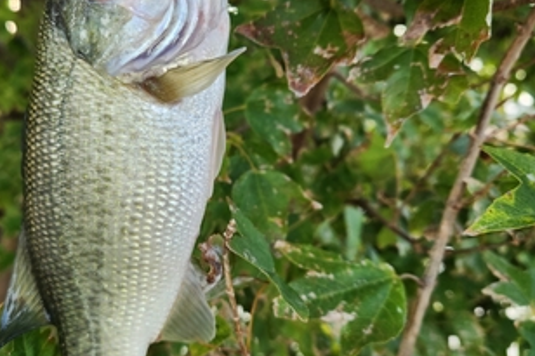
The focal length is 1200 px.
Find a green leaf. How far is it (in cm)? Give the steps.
Position in the image: (348, 296)
Edges: (277, 247), (402, 329)
Apparent size = √((402 − 277)² + (329 − 247)²) = 149 px
Actual size ≈ 3.9 cm
Distance = focal length × actual size / apparent size = 1200 × 3.9 / 149 = 31.4 cm
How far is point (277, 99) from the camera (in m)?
0.38
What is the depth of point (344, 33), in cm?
33.4
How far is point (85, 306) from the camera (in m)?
0.31
